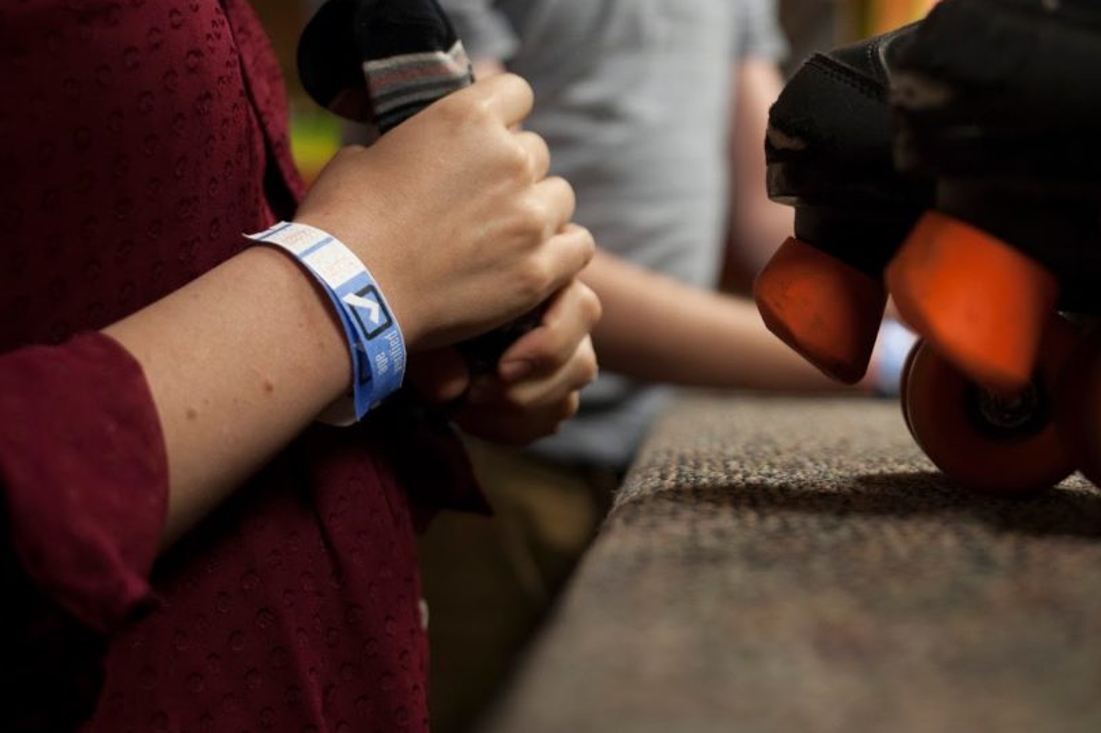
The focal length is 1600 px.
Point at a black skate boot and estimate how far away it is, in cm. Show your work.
Location: (834, 204)
Opposite edges: (825, 371), (847, 46)
Span in the image = √((847 - 825)² + (371 - 46)²) = 326 px
Real span ≈ 9.7 cm
Depth = focal length × real span / span in the image = 1600 × 9.7 / 326 = 47.6 cm
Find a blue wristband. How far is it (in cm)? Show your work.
Location: (351, 312)
Opposite edges: (304, 225), (392, 392)
Span in the image = √((392 - 304)² + (392 - 225)²) = 189 px
Real span ≈ 5.6 cm
Depth = focal length × real span / span in the image = 1600 × 5.6 / 189 = 47.4 cm
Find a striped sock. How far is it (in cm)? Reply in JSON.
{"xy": [393, 86], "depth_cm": 52.8}
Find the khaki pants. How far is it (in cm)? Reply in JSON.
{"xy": [500, 577], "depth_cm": 93.3}
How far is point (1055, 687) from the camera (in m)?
0.331
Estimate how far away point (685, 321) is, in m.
0.939
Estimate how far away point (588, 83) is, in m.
0.963
